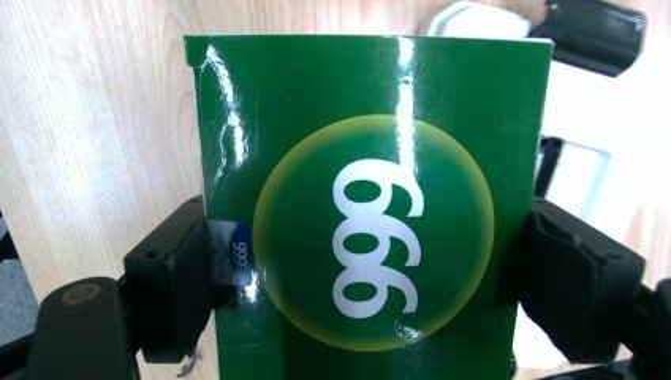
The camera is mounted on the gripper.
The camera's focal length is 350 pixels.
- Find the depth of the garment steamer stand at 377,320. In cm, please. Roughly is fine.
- I don't see any garment steamer stand in this image.
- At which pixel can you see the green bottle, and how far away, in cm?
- I can't answer that: there isn't a green bottle in the photo.
